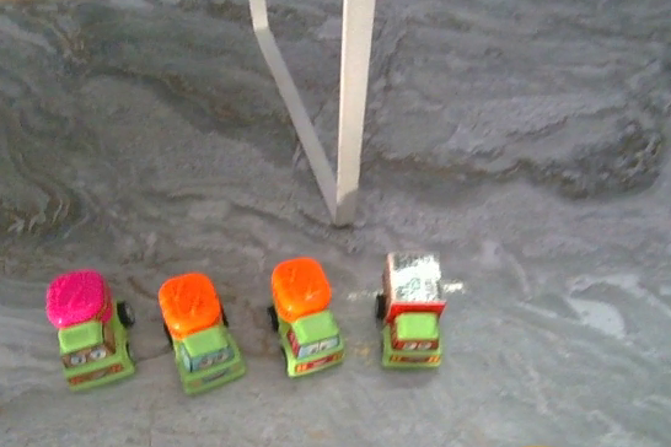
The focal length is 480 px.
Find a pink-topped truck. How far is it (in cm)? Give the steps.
Location: (94, 323)
Edge pixels: (77, 271), (110, 382)
Apparent span = sqrt((110 - 77)^2 + (382 - 271)^2) = 116 px
True span: about 5.5 cm
Distance = focal length * true span / apparent span = 480 * 5.5 / 116 = 22.8 cm
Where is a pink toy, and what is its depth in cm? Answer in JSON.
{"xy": [76, 296], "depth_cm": 21.8}
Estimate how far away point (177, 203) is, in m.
0.29
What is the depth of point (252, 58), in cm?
36.0
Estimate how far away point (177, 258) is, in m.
0.27
